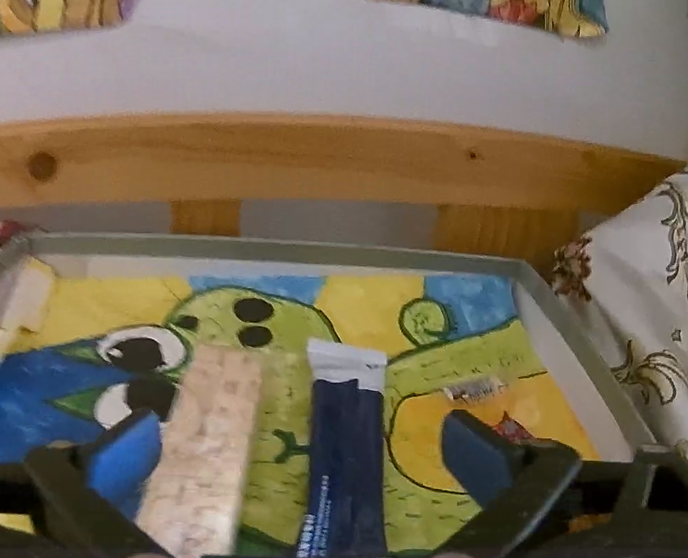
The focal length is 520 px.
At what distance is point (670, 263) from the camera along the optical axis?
274mm

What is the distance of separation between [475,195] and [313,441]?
0.702ft

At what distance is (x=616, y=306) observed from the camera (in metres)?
0.275

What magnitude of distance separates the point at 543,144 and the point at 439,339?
0.535 feet

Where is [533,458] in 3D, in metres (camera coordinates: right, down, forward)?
(0.043, 0.040, 0.106)

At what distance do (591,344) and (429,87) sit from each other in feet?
0.750

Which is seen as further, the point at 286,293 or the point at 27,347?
the point at 286,293

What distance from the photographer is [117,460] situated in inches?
4.56

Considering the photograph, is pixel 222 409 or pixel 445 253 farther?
pixel 445 253

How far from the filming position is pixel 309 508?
190 mm

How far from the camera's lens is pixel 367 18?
0.352 metres

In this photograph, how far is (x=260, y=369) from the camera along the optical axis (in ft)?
0.779

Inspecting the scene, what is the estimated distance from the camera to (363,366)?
278 millimetres

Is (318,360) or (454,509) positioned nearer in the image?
(454,509)

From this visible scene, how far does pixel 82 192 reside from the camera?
0.967 ft

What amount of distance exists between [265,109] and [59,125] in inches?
5.92

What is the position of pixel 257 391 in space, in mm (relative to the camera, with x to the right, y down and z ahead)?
(-38, 51, 226)

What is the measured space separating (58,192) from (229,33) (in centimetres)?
16.4

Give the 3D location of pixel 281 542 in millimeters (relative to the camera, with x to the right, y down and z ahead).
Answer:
(-24, 106, 189)

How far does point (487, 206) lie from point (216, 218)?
0.618ft

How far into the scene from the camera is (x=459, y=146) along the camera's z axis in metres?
0.336

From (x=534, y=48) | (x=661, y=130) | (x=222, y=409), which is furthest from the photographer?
(x=661, y=130)

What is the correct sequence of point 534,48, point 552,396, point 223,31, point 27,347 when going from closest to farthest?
point 27,347 < point 552,396 < point 223,31 < point 534,48
